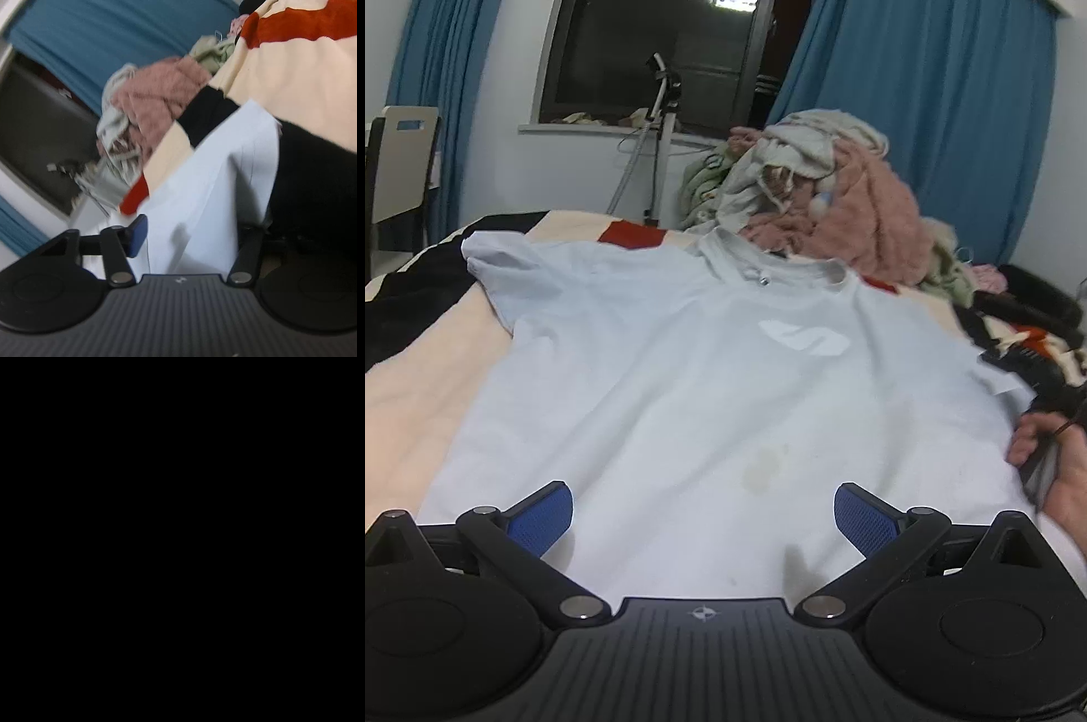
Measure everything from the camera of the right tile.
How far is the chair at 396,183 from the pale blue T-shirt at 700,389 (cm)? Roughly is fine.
121 cm

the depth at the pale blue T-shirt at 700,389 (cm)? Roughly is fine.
30 cm

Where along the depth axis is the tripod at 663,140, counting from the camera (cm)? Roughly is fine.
123 cm

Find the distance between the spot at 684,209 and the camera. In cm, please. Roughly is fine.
147 cm

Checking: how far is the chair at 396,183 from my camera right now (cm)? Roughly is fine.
83 cm

